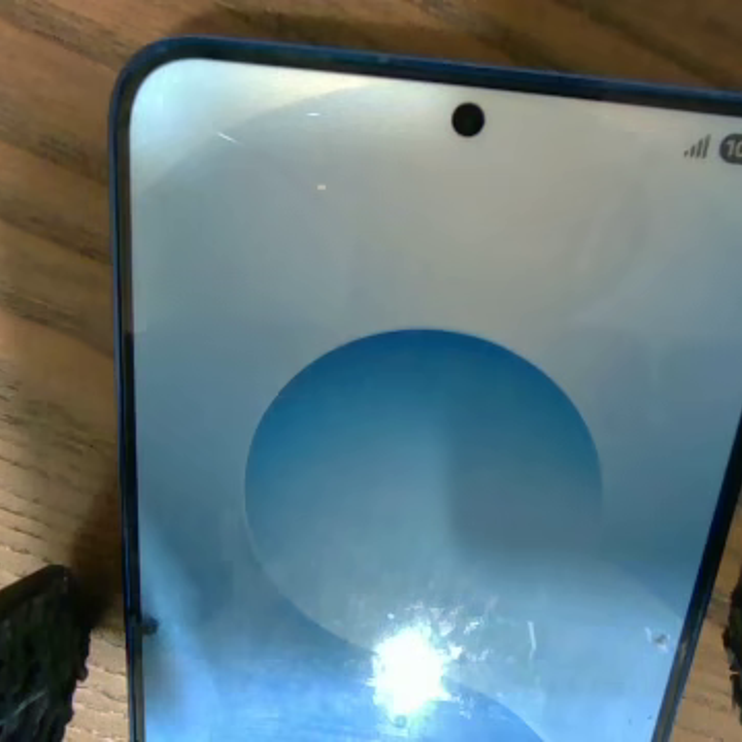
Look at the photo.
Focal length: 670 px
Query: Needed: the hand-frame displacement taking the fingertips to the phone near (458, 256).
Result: 6 millimetres right, 51 millimetres up and 2 millimetres forward.
